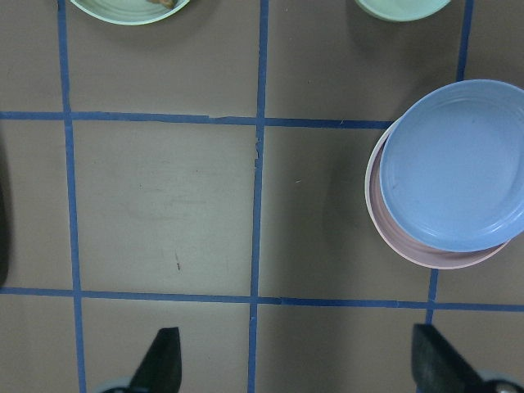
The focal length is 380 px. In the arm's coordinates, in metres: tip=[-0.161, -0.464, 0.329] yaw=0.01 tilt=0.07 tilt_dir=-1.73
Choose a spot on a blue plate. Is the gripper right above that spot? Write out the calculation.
Blue plate: pixel (452, 163)
Spot straight below the gripper: (276, 195)
Gap right in the picture ≈ 0.219 m
Gap up in the picture ≈ 0.041 m
Picture right, in the arm's axes = (cos(yaw), sin(yaw)) = (cos(0.01), sin(0.01)) = (1.000, 0.010)
Picture up, in the arm's axes = (-sin(yaw), cos(yaw)) = (-0.010, 1.000)
Move = gap right * picture right + gap up * picture up = 0.219 * (1.000, 0.010) + 0.041 * (-0.010, 1.000) = (0.219, 0.043) m
Goal = tip + move = (-0.161, -0.464) + (0.219, 0.043) = (0.058, -0.421) m
Length of the move = sqrt(0.219^2 + 0.043^2) = 0.223 m
Lined up (within 0.02 m)? 0.223 >= 0.02, so no
